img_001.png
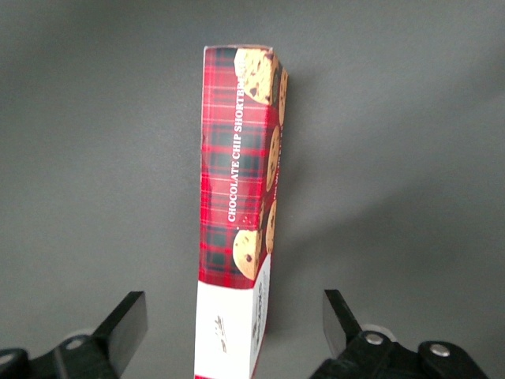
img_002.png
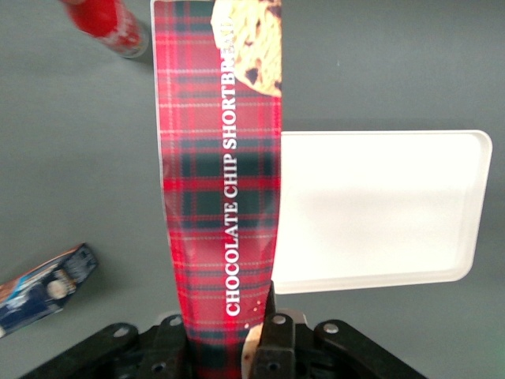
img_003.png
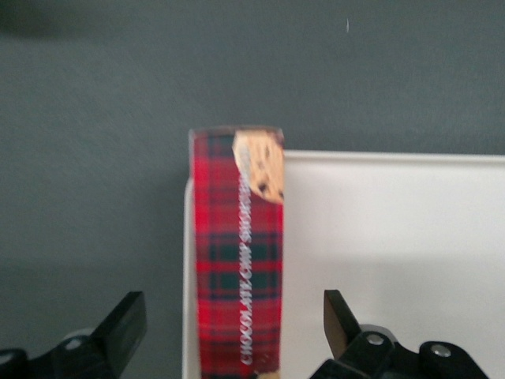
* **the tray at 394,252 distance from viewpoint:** 23.3 cm.
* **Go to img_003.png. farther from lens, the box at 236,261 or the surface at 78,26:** The surface at 78,26.
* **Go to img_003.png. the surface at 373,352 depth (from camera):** 9.6 cm.
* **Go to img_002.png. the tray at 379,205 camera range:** 49.8 cm.
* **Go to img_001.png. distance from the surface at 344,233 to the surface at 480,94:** 15.5 cm.
